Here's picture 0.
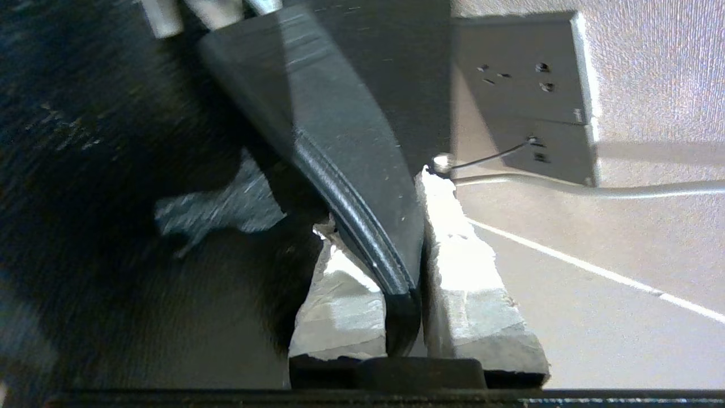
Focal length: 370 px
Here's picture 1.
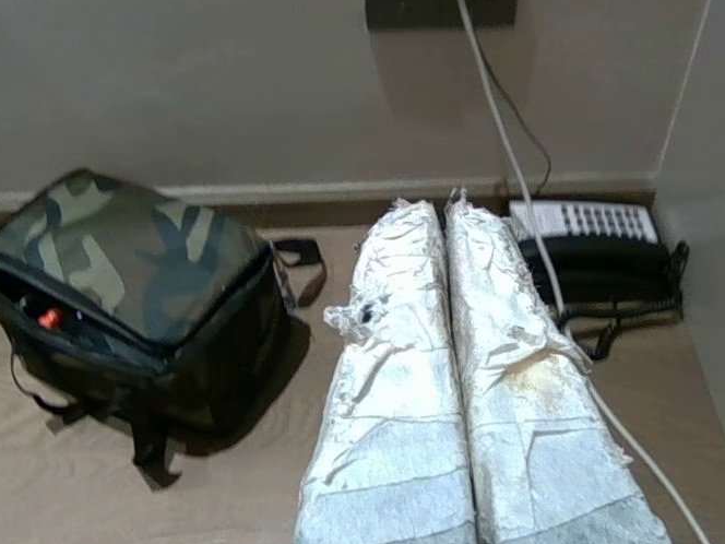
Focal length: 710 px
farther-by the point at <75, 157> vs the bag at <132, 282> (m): 0.215
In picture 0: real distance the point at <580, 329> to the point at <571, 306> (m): 0.031
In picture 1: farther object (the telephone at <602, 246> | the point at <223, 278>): telephone at <602, 246>
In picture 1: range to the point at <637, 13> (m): 0.808
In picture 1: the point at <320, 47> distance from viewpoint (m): 0.853
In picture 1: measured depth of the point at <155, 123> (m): 0.947
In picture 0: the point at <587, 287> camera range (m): 0.494
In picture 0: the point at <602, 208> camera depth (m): 0.352
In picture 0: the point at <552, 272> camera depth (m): 0.523
